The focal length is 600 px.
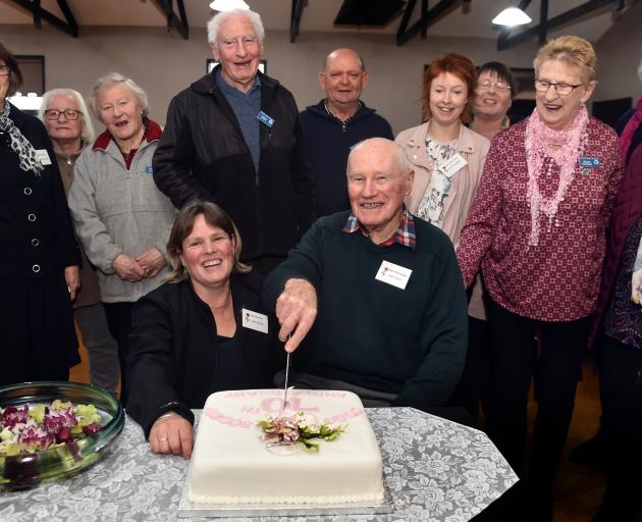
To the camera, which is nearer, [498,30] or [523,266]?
[523,266]

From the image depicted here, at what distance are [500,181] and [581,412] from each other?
6.11 feet

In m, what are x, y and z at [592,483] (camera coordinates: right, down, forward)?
(1.17, 0.96, 2.60)

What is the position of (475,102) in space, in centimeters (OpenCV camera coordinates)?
(71, -72, 276)

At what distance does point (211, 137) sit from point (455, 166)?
1.00 m

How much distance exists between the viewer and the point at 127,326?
2.65 meters

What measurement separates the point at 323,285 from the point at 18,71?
1481mm

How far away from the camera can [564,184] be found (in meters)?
2.05

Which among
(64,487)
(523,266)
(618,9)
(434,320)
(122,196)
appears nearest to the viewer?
(64,487)

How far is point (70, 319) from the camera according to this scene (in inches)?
97.3

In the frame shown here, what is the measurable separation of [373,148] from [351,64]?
1.40m

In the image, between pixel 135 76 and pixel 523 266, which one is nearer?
pixel 523 266

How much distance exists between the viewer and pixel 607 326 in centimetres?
202

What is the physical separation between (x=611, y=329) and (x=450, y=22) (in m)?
9.10

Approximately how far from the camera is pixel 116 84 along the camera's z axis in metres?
2.68

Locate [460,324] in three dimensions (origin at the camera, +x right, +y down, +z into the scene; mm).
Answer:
(403, 184, 1748)

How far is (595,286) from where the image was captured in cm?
215

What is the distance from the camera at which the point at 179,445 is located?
1.18 metres

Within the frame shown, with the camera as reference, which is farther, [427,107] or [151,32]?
[151,32]

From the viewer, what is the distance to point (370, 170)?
1.79m

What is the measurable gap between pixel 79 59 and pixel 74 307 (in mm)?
8295

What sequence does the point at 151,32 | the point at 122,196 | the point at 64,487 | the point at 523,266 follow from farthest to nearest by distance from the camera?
the point at 151,32
the point at 122,196
the point at 523,266
the point at 64,487

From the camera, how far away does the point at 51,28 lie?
32.3ft
